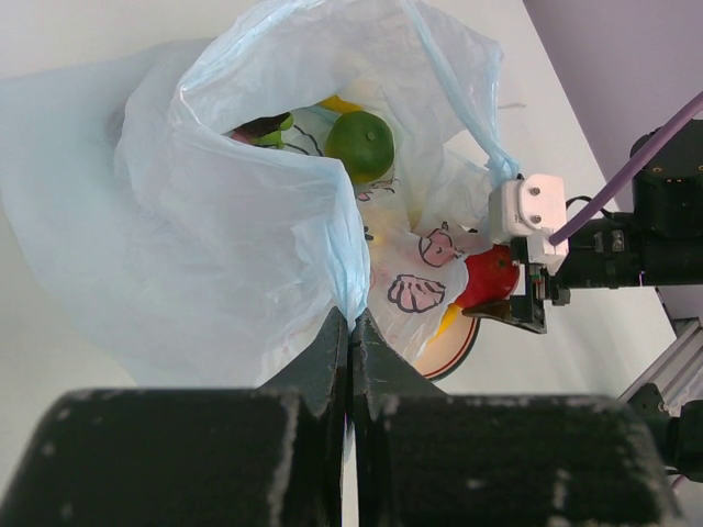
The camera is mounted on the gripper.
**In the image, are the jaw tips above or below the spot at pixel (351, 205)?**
Below.

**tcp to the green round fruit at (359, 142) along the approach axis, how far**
Approximately 28.8 cm.

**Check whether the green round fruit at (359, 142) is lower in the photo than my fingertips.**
No.

